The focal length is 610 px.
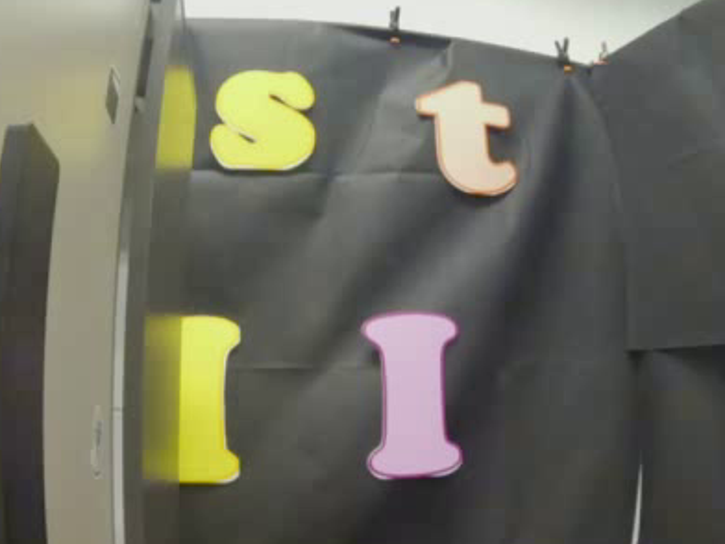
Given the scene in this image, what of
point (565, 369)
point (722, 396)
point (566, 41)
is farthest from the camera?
point (566, 41)

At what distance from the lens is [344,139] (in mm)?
1179

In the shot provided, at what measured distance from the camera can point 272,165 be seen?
1.128 metres

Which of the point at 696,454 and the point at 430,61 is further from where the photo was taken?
the point at 430,61

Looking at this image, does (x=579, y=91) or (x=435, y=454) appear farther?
(x=579, y=91)

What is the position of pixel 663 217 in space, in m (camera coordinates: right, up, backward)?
(0.601, 0.150, -1.083)

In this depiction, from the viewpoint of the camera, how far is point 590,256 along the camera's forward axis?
3.852 ft

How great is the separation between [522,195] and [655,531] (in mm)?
806

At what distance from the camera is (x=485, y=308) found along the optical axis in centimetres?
111.0

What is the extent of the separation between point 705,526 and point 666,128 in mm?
860

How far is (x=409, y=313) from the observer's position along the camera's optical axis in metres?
1.086

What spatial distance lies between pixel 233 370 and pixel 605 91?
1081 millimetres

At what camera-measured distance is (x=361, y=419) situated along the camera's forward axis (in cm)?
101.7

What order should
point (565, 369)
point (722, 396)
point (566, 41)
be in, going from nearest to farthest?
1. point (722, 396)
2. point (565, 369)
3. point (566, 41)

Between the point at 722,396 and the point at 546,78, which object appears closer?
the point at 722,396

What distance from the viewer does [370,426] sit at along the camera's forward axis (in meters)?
1.017

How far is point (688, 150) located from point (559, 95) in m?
0.358

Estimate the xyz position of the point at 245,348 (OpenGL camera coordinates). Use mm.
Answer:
(-205, -151, -1016)

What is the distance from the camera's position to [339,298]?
1.078 meters

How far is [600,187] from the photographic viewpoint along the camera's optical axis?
1.221 meters

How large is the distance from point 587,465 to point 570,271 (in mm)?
435

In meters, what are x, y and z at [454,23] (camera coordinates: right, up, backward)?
(0.239, 0.693, -1.322)

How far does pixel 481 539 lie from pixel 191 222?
33.92 inches
